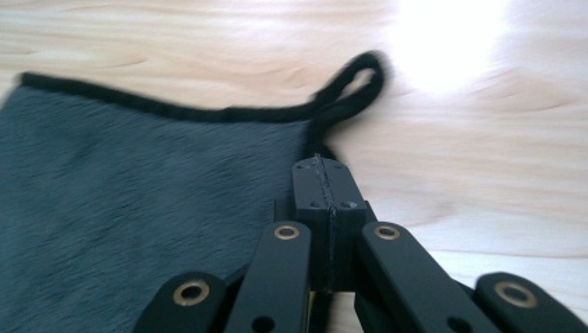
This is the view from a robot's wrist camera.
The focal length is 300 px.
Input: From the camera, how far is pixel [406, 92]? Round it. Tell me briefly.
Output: Somewhere near 15 cm.
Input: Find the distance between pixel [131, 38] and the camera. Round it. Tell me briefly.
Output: About 21 cm.
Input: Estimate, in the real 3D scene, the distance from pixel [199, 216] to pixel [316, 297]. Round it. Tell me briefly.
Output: Estimated: 7 cm.
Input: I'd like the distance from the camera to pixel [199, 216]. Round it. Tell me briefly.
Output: About 14 cm.
